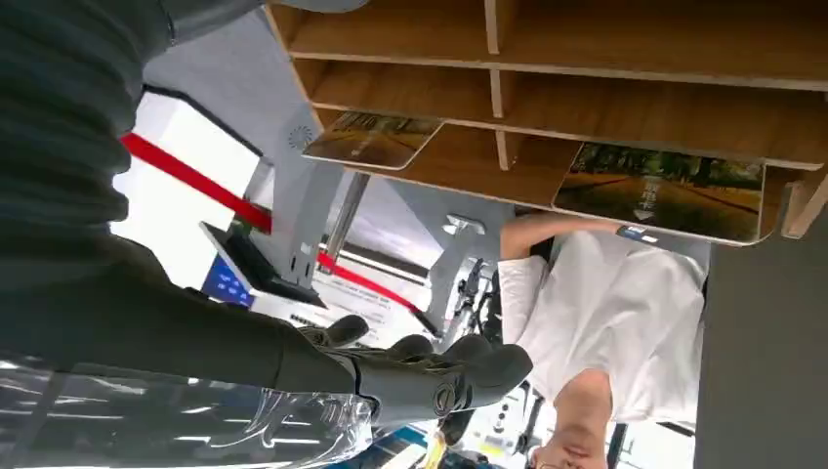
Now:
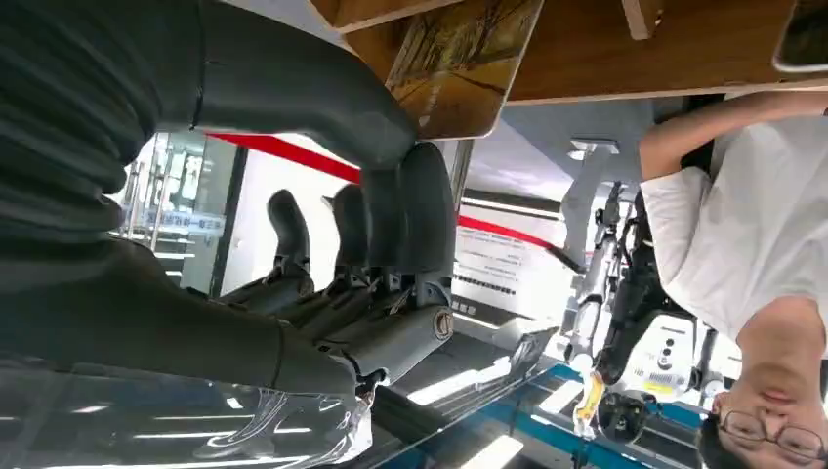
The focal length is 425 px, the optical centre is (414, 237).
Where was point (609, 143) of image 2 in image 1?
[478, 223]
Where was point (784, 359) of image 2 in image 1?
[584, 420]
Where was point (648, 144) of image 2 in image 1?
[508, 231]
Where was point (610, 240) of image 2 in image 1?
[468, 309]
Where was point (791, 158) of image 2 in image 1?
[602, 262]
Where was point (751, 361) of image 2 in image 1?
[561, 421]
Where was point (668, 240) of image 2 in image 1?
[513, 313]
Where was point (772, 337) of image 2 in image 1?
[578, 402]
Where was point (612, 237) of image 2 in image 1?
[470, 307]
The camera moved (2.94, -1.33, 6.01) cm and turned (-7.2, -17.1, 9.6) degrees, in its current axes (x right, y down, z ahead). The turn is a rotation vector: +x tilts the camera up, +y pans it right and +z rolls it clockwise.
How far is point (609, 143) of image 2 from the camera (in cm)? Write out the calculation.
In image 1: (478, 223)
Lens distortion: small
Without the rotation = (478, 223) rotated by (7.2, 17.1, -9.6) degrees = (611, 142)
Shift in x = 611 - 609 = 2 px, too small to triangulate
Depth by eye ~ 326.7 cm
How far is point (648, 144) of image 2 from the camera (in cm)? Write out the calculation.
In image 1: (508, 231)
Lens distortion: small
Without the rotation = (508, 231) rotated by (7.2, 17.1, -9.6) degrees = (649, 144)
Shift in x = 649 - 648 = 1 px, too small to triangulate
Depth by eye ~ 80.8 cm
